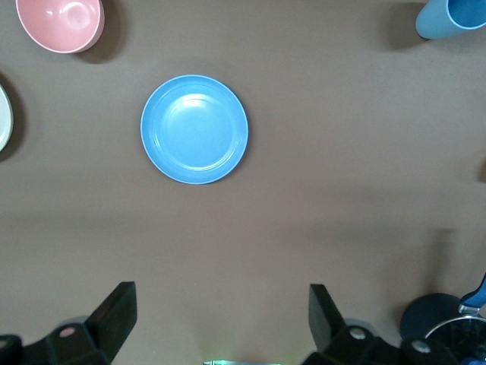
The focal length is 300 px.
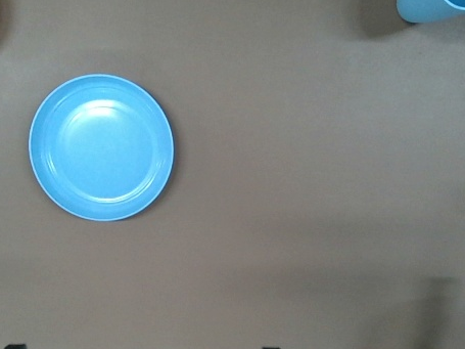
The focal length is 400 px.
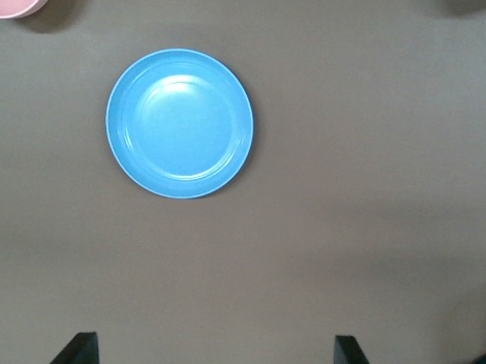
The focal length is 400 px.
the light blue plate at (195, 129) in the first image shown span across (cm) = 20.0
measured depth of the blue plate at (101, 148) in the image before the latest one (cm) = 55.7
